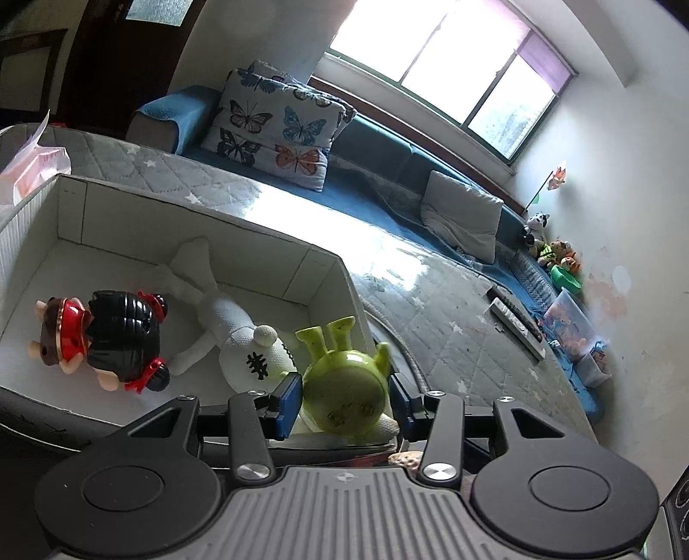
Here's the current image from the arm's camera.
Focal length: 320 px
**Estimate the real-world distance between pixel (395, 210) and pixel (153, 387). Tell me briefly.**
Straight line: 67.4 inches.

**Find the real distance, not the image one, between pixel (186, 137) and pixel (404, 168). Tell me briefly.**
Best guess: 48.9 inches.

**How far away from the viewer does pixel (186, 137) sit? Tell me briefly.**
Maybe 39.2 inches.

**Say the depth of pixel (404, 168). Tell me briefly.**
69.8 inches or so.

